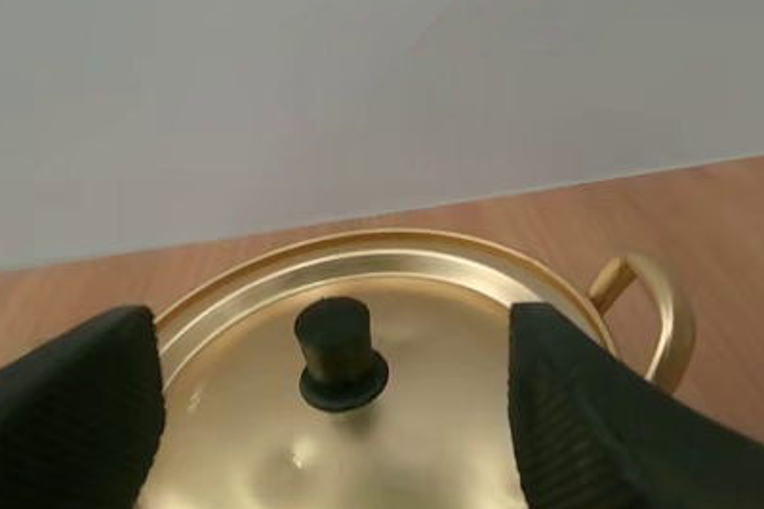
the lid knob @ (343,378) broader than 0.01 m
Yep
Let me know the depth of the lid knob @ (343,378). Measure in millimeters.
216 mm
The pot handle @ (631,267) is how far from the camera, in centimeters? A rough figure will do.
24 cm
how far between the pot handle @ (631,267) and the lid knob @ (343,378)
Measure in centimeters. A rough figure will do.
10 cm
